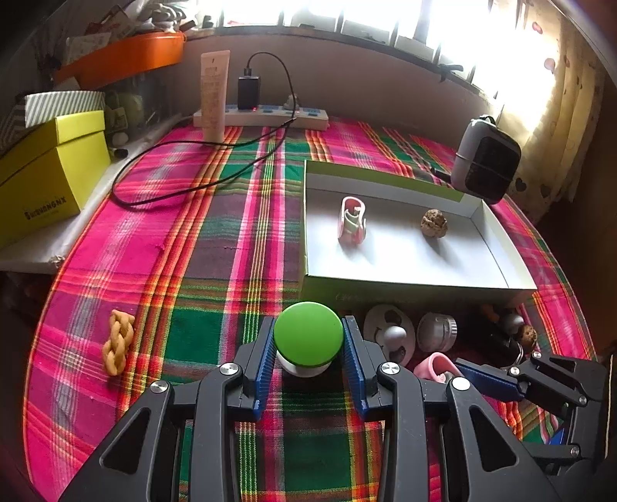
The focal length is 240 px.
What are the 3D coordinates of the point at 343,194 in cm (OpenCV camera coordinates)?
(3.9, -7.5, 25.2)

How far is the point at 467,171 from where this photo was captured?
0.288m

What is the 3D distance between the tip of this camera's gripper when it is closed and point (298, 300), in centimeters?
3.4

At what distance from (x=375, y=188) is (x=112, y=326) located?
10.74 inches

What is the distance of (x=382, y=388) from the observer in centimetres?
7.3

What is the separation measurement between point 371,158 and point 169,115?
473 millimetres

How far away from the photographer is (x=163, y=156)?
27.3cm

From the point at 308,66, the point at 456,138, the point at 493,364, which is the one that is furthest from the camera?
the point at 456,138

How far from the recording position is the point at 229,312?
0.490 feet

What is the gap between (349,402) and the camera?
122 millimetres

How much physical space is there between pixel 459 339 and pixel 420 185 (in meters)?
0.173

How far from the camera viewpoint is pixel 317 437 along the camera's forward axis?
0.351 feet

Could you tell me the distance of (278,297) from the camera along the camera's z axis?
16.2 centimetres

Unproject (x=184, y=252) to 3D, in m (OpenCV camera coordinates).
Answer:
(-0.100, -0.008, 0.175)

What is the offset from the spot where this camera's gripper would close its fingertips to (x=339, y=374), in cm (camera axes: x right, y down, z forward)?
(1.9, 3.3, 0.3)

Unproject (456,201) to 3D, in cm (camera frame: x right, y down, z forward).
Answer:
(18.9, -7.8, 25.4)

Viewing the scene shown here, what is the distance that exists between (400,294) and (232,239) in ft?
0.446

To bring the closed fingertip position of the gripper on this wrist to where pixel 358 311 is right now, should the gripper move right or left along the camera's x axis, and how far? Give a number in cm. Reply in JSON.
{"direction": "right", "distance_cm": 3.5}

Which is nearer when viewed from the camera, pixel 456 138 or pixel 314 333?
pixel 314 333

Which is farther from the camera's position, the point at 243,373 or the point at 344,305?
the point at 344,305

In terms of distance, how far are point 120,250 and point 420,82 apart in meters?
0.708

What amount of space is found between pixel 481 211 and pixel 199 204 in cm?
34.1

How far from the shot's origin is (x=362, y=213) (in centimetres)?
20.4

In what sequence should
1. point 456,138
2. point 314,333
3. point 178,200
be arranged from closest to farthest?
point 314,333 < point 178,200 < point 456,138

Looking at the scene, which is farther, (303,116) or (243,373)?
(303,116)

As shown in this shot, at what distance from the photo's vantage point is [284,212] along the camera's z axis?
0.725ft

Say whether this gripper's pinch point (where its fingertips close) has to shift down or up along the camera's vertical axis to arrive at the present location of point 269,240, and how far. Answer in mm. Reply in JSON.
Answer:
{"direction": "up", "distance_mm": 53}
